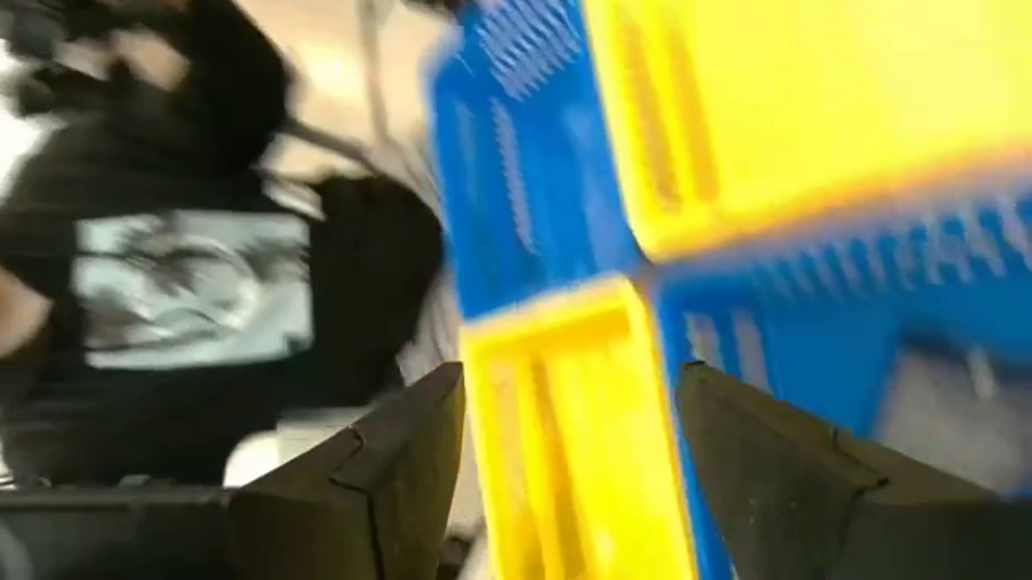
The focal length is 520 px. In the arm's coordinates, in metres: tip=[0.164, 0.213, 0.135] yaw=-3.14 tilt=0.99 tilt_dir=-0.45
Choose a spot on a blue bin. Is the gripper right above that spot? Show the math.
Blue bin: pixel (539, 232)
Spot straight below the gripper: (838, 349)
Error right in the picture: about -0.157 m
Error up in the picture: about 0.056 m
Picture right, in the arm's axes = (cos(yaw), sin(yaw)) = (cos(-3.14), sin(-3.14)) = (-1.000, -0.002)
Picture up, in the arm's axes = (-sin(yaw), cos(yaw)) = (0.002, -1.000)
Move = error right * picture right + error up * picture up = -0.157 * (-1.000, -0.002) + 0.056 * (0.002, -1.000) = (0.157, -0.056) m
New position = tip + move = (0.164, 0.213) + (0.157, -0.056) = (0.321, 0.157) m
Length of the move = sqrt(0.157^2 + (-0.056)^2) = 0.167 m
Lined up (within 0.02 m)? 0.167 >= 0.02, so no
